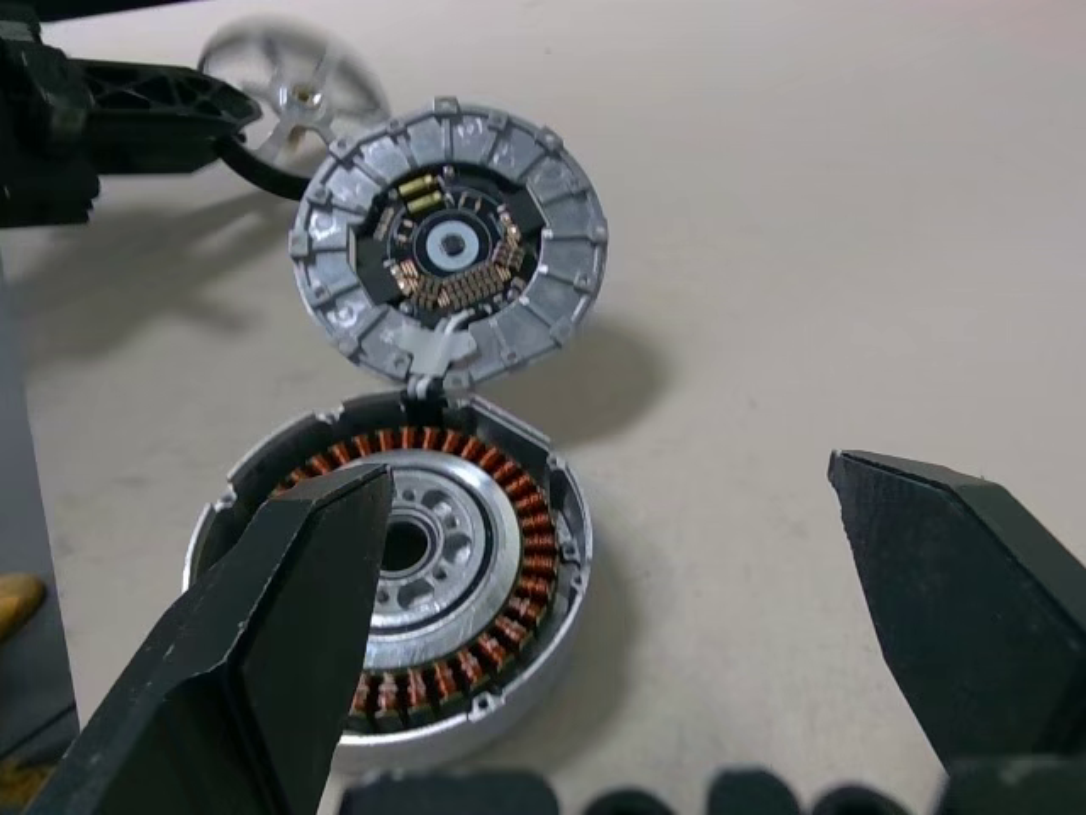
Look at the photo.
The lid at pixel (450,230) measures 91 mm across.
